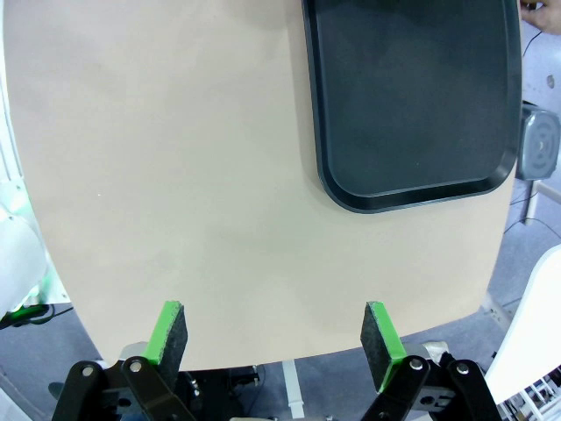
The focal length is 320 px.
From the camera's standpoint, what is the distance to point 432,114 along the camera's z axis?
0.958ft

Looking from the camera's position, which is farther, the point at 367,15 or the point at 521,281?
the point at 521,281

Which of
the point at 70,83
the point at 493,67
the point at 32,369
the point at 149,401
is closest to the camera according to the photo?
the point at 149,401

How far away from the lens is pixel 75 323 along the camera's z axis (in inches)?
55.39

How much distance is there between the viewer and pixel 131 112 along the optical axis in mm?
259

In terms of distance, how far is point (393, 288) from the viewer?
0.39 meters

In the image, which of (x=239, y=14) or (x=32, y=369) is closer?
(x=239, y=14)

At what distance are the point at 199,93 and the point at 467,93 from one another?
0.28 meters

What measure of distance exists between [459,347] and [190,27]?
2344 mm

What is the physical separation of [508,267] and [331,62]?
6.469 feet

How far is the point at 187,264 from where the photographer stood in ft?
1.09

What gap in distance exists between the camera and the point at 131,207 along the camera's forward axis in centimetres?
29.7

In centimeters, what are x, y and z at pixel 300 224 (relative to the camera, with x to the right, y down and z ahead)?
(1.9, 0.6, 33.0)

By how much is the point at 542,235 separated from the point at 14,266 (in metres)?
2.42

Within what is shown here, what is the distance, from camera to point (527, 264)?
5.345 ft

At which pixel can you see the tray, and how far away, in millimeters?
(413, 96), 282 millimeters

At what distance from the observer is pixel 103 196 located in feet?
0.94

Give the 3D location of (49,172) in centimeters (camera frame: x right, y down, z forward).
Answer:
(-24.4, -4.9, 26.7)
